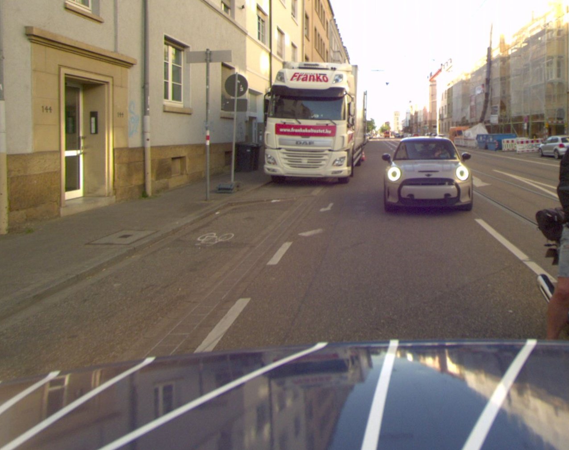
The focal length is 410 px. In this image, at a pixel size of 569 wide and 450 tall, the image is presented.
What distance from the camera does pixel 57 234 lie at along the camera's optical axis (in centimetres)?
754

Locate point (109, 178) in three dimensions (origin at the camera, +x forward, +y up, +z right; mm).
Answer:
(9177, 1014, -3241)

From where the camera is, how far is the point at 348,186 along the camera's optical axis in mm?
12731

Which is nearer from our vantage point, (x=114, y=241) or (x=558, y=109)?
(x=114, y=241)

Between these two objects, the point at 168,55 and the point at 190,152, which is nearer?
the point at 168,55

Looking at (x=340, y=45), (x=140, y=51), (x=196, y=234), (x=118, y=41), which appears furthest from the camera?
(x=340, y=45)

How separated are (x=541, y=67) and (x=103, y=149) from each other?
30.0 metres

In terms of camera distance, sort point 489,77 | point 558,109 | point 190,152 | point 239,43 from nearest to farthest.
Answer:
1. point 190,152
2. point 239,43
3. point 558,109
4. point 489,77

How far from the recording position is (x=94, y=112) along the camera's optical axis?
28.8 ft

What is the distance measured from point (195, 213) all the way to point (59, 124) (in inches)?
105

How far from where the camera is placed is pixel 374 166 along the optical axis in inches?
799

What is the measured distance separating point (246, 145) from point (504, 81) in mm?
35761

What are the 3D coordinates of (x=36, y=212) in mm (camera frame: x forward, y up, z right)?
(7573, 303, -3597)

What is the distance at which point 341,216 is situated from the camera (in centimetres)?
838

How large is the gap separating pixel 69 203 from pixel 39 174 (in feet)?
5.01

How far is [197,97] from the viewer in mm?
12535

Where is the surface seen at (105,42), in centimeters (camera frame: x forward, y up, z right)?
(865, 362, -340)

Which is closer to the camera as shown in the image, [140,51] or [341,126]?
[140,51]

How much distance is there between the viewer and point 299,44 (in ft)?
86.3

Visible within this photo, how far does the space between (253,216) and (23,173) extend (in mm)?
3581

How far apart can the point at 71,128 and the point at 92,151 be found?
1.78ft

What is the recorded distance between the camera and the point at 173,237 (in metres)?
7.19

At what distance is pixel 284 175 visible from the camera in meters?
11.8
